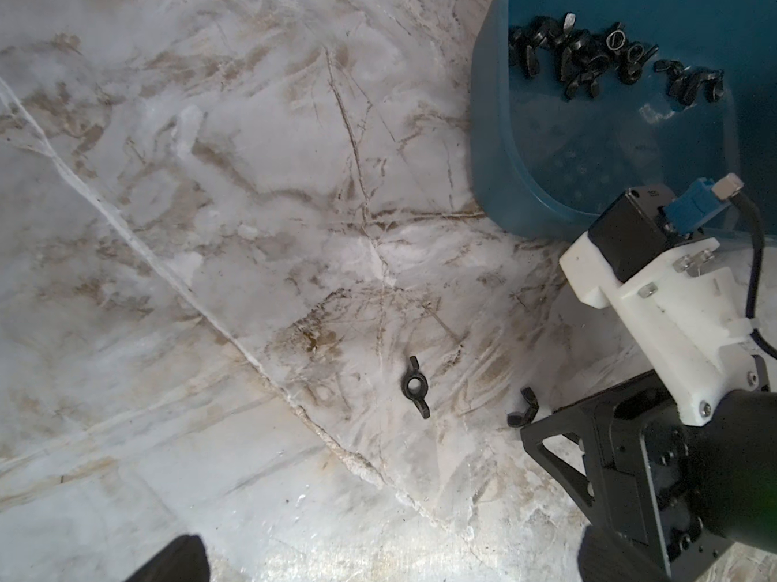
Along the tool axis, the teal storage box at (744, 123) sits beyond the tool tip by 27 centimeters.
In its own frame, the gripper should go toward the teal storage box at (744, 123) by 27 centimeters to the right and 9 centimeters up.
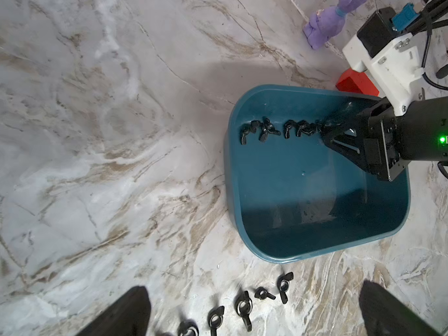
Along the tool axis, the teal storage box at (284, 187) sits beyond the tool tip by 18 centimeters.
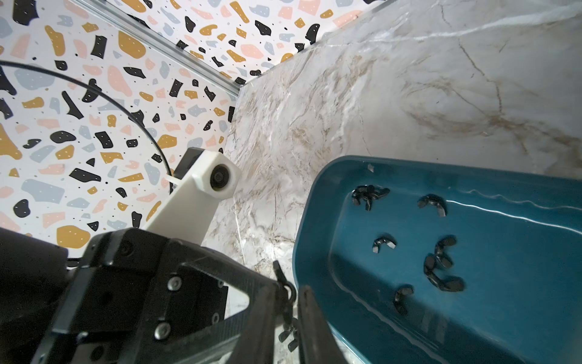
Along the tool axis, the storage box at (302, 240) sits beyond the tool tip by 14 centimeters.
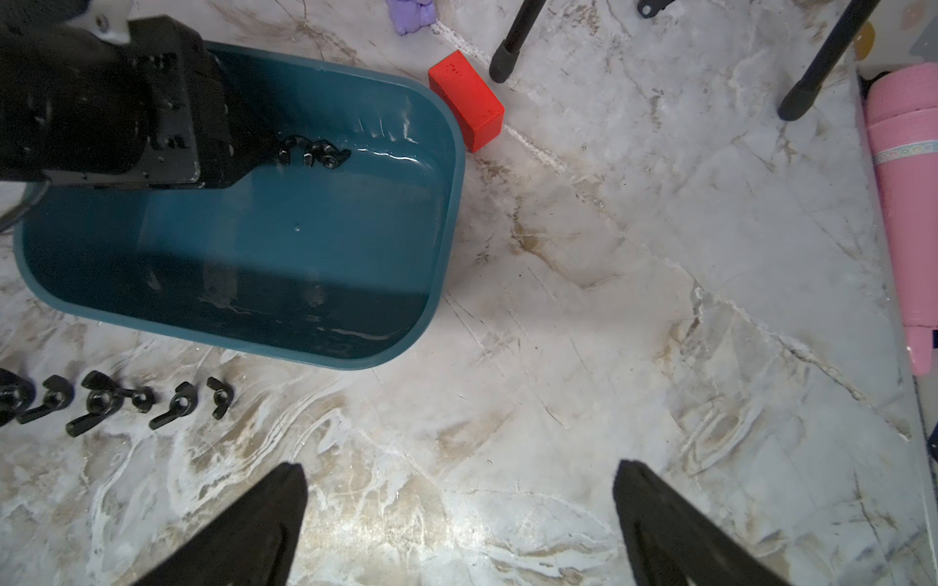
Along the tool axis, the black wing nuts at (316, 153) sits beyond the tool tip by 21 centimeters.
